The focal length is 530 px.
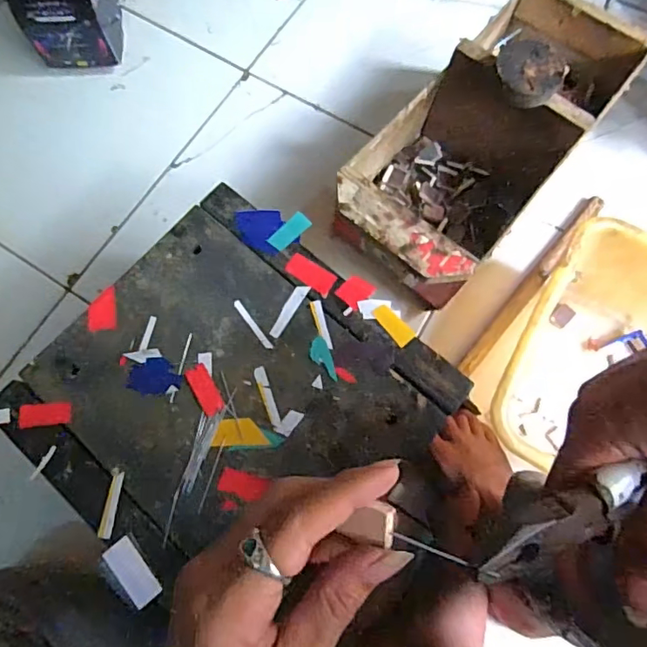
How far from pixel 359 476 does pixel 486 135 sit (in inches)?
19.64

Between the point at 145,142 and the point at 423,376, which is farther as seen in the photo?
the point at 145,142

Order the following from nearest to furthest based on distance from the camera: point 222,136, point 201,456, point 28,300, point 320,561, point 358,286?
point 320,561, point 201,456, point 358,286, point 28,300, point 222,136

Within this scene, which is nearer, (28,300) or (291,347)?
(291,347)

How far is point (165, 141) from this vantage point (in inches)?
27.96

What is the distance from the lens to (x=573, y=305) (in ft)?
2.15

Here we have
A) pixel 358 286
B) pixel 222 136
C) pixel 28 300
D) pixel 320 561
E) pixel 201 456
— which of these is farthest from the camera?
pixel 222 136

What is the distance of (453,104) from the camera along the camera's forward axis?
2.013 ft

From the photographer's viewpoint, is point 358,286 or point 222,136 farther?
point 222,136

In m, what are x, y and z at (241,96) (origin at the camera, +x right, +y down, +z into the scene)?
(-0.118, -0.326, 0.721)

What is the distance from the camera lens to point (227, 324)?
1.424 feet

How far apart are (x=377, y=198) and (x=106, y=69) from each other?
48.4 cm

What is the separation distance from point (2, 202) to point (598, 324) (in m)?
0.76

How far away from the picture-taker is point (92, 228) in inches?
26.18

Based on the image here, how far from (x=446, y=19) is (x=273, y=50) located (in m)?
0.26

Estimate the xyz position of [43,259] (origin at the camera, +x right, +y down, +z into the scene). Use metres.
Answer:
(-0.355, -0.082, 0.642)

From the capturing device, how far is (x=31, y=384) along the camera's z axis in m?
0.40

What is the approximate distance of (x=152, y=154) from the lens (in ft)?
2.32

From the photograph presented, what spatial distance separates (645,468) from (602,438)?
2.0 centimetres

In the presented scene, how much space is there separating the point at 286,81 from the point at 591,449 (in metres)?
0.65

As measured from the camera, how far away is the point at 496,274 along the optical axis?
681 millimetres

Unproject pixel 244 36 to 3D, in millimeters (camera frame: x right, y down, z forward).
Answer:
(-118, -427, 738)

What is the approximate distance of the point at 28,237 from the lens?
64.8 cm
